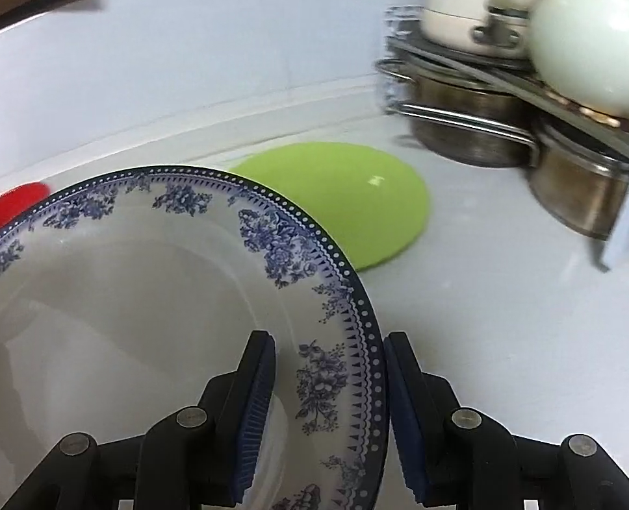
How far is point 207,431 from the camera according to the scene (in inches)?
2.90

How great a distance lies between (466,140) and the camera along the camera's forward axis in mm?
421

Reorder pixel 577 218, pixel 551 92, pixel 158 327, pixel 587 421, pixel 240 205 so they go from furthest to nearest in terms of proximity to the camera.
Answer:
pixel 577 218 → pixel 551 92 → pixel 587 421 → pixel 240 205 → pixel 158 327

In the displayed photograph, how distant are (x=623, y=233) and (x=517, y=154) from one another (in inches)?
7.68

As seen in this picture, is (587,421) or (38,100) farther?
(38,100)

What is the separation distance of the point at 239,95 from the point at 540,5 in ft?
1.198

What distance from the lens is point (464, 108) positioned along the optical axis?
0.397m

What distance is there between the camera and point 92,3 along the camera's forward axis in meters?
0.331

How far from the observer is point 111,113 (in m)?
0.422

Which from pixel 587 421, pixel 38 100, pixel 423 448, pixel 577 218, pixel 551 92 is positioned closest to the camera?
pixel 423 448

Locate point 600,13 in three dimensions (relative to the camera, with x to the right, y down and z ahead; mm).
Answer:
(210, -176, 199)

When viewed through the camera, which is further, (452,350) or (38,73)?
(38,73)

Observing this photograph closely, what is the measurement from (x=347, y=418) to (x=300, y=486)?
0.075ft

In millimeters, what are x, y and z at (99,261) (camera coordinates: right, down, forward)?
(-95, 4, 159)

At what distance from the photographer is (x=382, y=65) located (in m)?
0.473

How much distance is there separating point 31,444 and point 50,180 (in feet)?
1.385

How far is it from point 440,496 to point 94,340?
13.1 cm

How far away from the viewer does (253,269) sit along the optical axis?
0.147 metres

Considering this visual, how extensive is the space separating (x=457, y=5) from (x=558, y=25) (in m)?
0.147

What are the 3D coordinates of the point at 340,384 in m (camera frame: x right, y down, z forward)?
(0.007, 0.037, 0.110)

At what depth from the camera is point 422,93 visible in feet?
1.419

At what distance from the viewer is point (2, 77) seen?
12.98 inches

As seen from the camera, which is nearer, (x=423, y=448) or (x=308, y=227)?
(x=423, y=448)
